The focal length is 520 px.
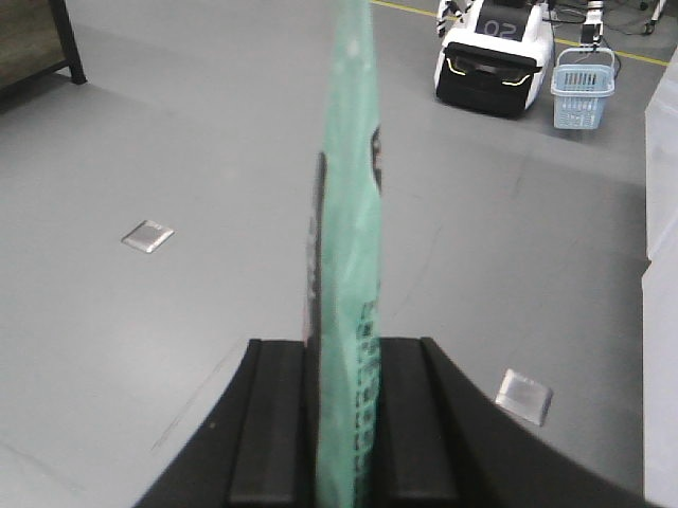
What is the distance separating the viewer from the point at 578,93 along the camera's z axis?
7.163ft

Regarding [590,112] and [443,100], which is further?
[443,100]

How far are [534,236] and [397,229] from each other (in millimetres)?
464

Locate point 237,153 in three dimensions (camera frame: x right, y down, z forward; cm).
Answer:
(-39.3, -32.6, 202.7)

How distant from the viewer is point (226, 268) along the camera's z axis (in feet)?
5.103

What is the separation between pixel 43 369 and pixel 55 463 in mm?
252

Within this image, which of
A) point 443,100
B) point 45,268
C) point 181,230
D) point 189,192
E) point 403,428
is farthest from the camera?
point 443,100

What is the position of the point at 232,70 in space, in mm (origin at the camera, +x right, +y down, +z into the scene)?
(-526, -827, 2581)

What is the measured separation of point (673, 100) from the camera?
4.918 ft

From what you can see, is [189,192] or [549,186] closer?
[189,192]

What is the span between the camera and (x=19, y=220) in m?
1.652

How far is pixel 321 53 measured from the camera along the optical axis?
283.7cm

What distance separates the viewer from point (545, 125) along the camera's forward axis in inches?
93.79

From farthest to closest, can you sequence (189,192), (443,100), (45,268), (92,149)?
(443,100), (92,149), (189,192), (45,268)

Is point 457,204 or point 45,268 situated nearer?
point 45,268

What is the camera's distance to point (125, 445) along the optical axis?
3.736 ft

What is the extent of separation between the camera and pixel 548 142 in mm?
2268

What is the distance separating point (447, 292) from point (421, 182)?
56.3 cm

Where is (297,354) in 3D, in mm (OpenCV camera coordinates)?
(-9, 25, 113)

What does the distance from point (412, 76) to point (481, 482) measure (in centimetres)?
277.8

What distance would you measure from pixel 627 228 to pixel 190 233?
4.892 ft

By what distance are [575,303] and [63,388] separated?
138.7 centimetres

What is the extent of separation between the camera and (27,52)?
2.075 m
